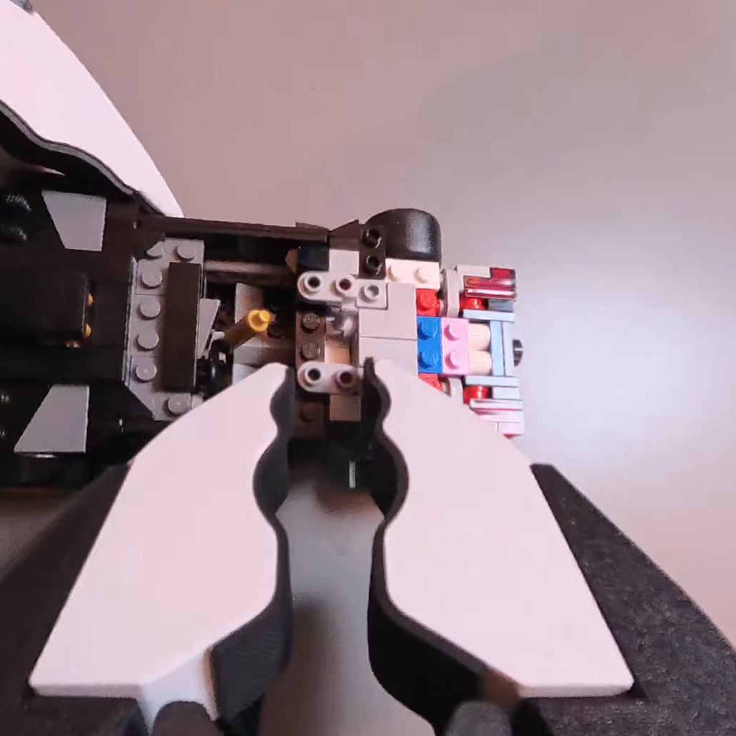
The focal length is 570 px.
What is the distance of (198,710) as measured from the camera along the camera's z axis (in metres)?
0.056

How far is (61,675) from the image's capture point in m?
0.059

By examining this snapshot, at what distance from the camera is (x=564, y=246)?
0.669 ft

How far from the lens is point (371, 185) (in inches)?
7.61

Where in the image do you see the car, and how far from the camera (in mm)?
(33, 314), 123 mm

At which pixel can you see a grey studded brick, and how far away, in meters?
(317, 378), 0.146 meters

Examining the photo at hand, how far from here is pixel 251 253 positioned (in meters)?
0.153

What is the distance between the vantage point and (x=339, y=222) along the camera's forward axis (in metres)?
0.187

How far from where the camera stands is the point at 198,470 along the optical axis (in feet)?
0.299

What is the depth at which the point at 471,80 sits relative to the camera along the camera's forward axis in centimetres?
21.3
